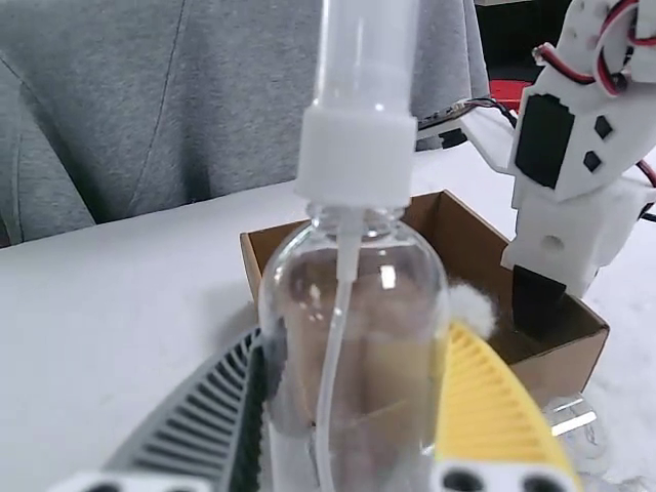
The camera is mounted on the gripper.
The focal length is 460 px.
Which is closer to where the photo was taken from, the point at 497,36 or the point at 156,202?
In the depth comparison of the point at 497,36 and the point at 156,202, the closer one is the point at 156,202.

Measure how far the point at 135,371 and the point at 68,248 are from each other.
The segment joining the point at 135,371 and the point at 68,248 has a length of 7.1 in.

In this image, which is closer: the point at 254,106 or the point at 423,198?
When the point at 254,106 and the point at 423,198 are compared by distance to the camera, the closer is the point at 423,198.

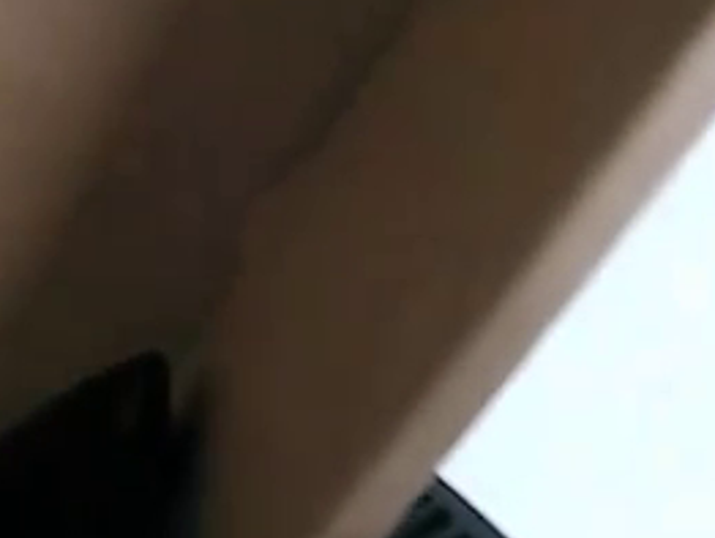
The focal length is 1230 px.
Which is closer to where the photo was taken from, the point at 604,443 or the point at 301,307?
In the depth comparison of the point at 604,443 and the point at 301,307, the closer one is the point at 301,307.

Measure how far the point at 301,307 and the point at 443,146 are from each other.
The segment joining the point at 301,307 and the point at 443,146 has a length of 0.9 in.

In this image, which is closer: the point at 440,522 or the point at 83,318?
When the point at 440,522 and the point at 83,318 are compared by distance to the camera, the closer is the point at 440,522.

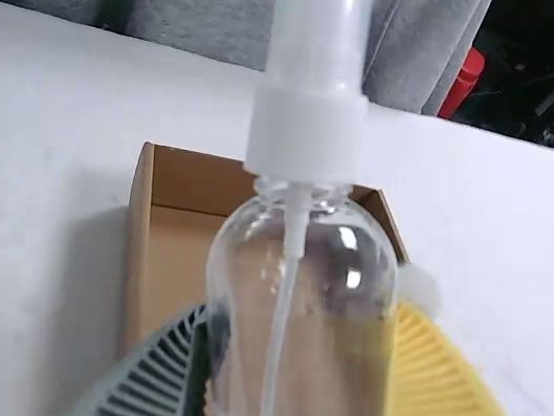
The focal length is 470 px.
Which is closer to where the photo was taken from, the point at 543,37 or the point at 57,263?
In the depth comparison of the point at 543,37 and the point at 57,263, the closer one is the point at 57,263.

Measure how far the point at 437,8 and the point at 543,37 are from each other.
The segment joining the point at 437,8 and the point at 543,37 has a length of 58.7 in.

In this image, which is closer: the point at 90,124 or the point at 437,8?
When the point at 90,124 and the point at 437,8 are compared by distance to the camera, the closer is the point at 90,124.

